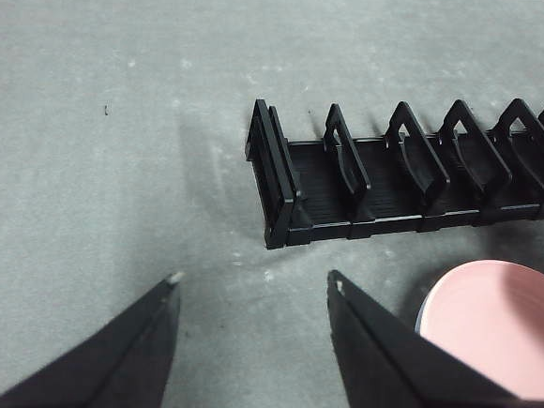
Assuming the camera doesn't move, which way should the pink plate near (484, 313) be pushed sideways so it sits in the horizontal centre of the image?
left
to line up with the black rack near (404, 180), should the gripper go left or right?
right
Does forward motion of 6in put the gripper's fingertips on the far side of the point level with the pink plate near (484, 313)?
no
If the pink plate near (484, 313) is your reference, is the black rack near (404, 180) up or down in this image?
up
